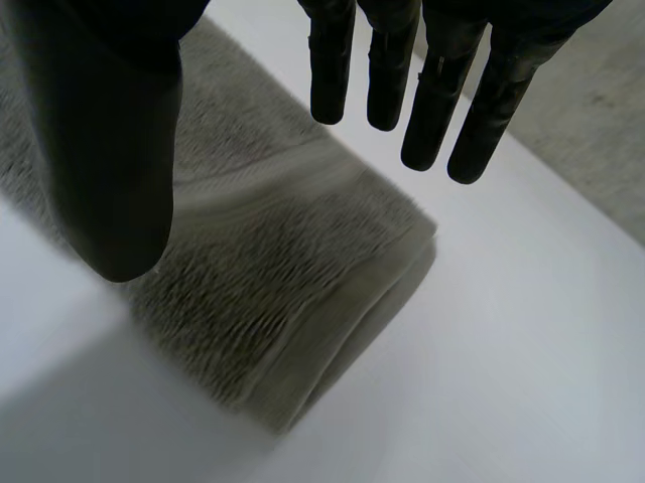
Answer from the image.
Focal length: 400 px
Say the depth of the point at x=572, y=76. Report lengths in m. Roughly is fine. 0.55
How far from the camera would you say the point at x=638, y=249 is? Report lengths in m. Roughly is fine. 0.56
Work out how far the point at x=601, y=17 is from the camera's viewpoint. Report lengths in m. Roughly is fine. 0.51
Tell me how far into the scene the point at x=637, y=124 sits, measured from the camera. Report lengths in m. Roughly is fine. 0.53
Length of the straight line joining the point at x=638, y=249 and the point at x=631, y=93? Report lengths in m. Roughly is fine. 0.21
